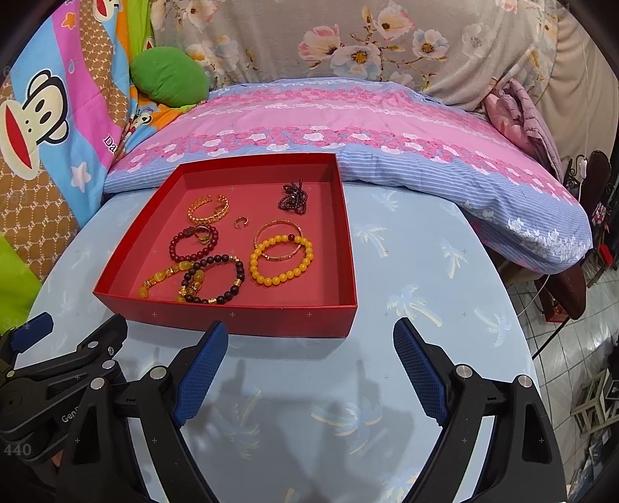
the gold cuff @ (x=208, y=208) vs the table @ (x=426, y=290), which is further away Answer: the gold cuff
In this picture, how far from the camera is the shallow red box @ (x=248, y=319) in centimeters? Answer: 16.5 centimeters
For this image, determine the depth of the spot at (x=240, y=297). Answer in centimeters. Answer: 21.5 centimeters
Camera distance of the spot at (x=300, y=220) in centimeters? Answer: 28.6 centimeters
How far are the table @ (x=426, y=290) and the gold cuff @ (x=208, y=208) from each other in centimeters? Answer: 29.3 centimeters
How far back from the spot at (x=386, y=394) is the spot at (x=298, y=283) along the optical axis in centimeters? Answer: 6.9 centimeters
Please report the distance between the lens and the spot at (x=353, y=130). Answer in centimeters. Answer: 42.5 centimeters
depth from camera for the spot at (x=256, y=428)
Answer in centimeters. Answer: 14.1 centimeters
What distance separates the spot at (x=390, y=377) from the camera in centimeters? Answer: 16.5 centimeters
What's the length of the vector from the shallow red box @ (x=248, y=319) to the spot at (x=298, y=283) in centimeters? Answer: 7.2 centimeters
